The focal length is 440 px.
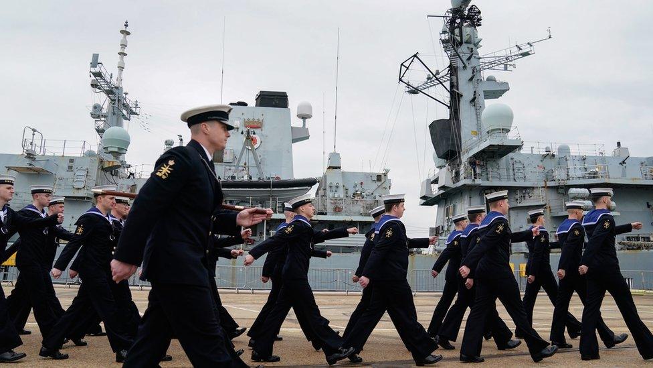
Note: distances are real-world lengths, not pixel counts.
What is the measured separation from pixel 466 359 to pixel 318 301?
8.30 m

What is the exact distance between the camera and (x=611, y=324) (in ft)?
25.2

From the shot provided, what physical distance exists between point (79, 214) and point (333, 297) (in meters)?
14.3

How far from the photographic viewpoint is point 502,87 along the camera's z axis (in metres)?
27.3

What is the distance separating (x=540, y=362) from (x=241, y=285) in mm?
15296

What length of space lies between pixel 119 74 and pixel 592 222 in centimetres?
3143

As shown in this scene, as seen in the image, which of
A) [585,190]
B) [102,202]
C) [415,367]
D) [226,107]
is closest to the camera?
[226,107]

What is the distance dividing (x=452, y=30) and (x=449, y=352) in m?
27.0

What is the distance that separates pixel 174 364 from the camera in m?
4.48

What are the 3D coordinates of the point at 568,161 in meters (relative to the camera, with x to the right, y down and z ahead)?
(12.54, -1.14, 22.95)

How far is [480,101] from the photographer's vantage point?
2680cm

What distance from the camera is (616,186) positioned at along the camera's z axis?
22.1 m

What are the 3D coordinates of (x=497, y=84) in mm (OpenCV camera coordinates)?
(10579, -6128, 27406)

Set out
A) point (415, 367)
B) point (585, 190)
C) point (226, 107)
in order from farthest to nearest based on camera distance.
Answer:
point (585, 190) → point (415, 367) → point (226, 107)

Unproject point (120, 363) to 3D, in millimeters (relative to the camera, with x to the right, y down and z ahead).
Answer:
(-2112, 1835, 4531)

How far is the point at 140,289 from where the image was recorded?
16.1 meters

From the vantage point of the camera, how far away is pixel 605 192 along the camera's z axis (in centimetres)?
545

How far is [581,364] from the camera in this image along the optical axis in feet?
15.1

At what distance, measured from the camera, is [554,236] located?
67.4ft

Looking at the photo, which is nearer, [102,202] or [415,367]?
[415,367]

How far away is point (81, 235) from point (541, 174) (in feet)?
74.4

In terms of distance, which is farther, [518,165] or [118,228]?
[518,165]
